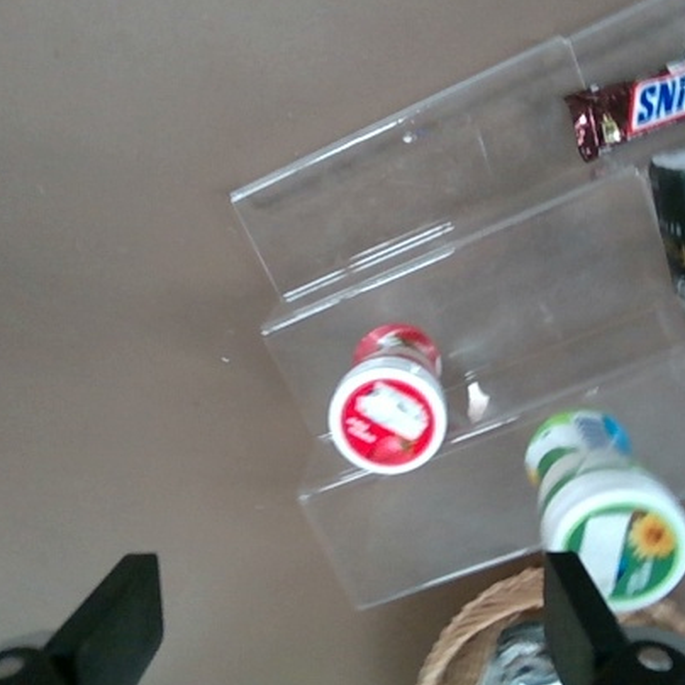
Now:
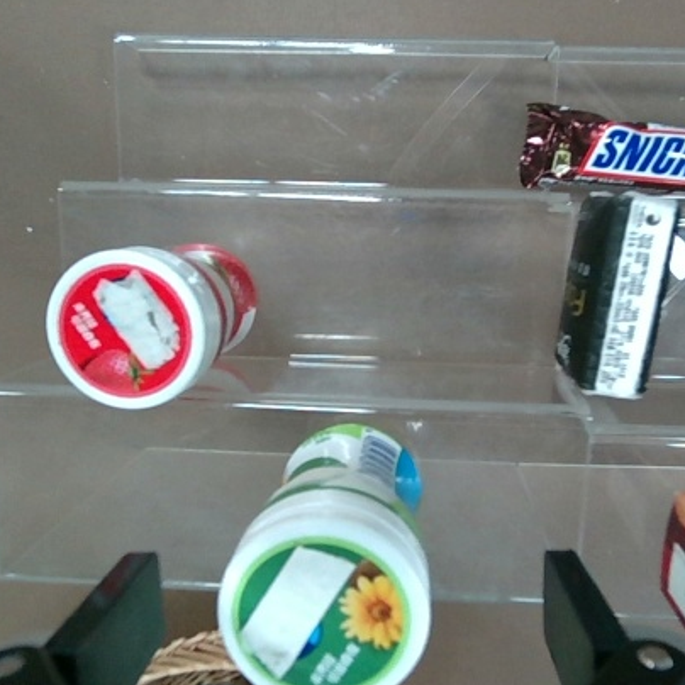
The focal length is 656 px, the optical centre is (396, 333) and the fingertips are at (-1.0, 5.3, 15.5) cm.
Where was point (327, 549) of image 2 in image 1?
[606, 513]
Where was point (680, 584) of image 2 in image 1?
out of view
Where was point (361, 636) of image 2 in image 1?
[649, 554]
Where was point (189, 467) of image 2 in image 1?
[456, 488]
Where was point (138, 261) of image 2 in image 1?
[376, 375]
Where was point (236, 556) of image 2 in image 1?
[552, 540]
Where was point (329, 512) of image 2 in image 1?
[595, 490]
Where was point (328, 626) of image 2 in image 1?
[627, 557]
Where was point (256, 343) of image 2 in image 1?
[447, 377]
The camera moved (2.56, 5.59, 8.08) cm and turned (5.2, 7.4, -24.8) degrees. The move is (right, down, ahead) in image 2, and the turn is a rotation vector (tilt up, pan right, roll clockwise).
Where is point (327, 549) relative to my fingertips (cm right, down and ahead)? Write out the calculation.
Same point in image 1: (606, 513)
Lens distortion: small
Without the rotation = (606, 513) rotated by (-5.2, -7.4, 24.8) degrees = (417, 627)
Disparity in x = 417 − 327 = 90 px
Pixels from centre = 417 − 396 = 21 px
Depth = (focal length × move right − pixels from centre × move ahead) / disparity = (656 × 2.56 − 21 × 8.08) / 90 = (1679.36 − 169.68) / 90 = 1509.68 / 90 = 16.8 cm
Right of the camera = (x − centre x) × depth / focal length = (327 − 396) × 16.8 / 656 = -1.8 cm
Down from the camera = (y − centre y) × depth / focal length = (549 − 333) × 16.8 / 656 = 5.5 cm
Offset = (right, down, depth) − fingertips = (-1.8, 5.5, 16.8) − (-1.0, 5.3, 15.5) = (-0.8, 0.2, 1.3) cm
Between the fingers? maybe
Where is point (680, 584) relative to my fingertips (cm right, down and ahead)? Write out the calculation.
Same point in image 1: out of view, so can't triangulate
Estimated depth ≈ 22.8 cm
Right of the camera ≈ 10.0 cm
Down from the camera ≈ 8.8 cm
Offset = (right, down, depth) − fingertips = (10.0, 8.8, 22.8) − (-1.0, 5.3, 15.5) = (11.0, 3.5, 7.3) cm
Between the fingers? no
